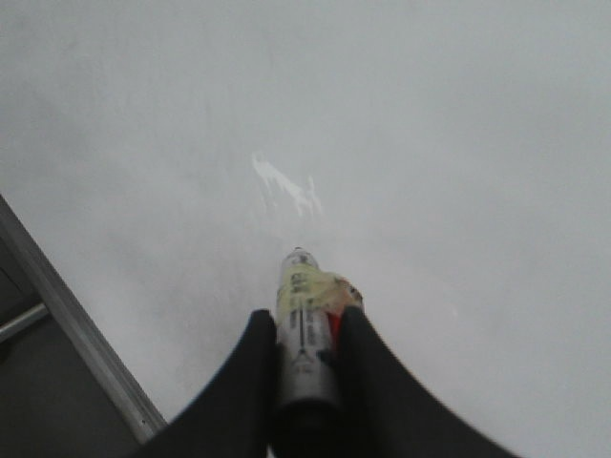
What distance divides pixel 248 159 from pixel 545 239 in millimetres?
144

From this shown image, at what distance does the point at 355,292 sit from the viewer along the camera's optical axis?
0.473 feet

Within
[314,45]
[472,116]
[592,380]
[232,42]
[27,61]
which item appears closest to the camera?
[592,380]

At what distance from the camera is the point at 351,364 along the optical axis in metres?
0.088

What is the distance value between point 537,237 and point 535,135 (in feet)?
0.126

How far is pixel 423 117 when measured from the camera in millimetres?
201

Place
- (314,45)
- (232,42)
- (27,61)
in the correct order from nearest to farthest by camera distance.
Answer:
1. (314,45)
2. (232,42)
3. (27,61)

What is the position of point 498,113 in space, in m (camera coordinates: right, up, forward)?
(0.075, 0.042, 0.185)

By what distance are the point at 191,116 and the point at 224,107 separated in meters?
0.024

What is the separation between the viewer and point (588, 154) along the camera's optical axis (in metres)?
0.169

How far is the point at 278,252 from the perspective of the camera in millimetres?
230

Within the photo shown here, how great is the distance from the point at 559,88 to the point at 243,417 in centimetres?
16.7

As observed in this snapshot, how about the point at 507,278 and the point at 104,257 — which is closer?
the point at 507,278

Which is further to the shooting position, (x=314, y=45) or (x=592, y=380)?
(x=314, y=45)

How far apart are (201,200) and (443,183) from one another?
0.131 metres

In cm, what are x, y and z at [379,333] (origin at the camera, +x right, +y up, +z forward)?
(3.0, -4.9, 20.0)

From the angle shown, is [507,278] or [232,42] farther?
[232,42]

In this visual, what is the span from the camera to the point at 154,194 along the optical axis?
27.5 centimetres

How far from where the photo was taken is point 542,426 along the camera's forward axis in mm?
167

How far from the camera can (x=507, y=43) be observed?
0.612ft

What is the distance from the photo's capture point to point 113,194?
0.958 ft

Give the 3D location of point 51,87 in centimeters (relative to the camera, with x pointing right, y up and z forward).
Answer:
(-18.6, 9.5, 34.0)

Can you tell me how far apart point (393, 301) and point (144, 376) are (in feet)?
0.497
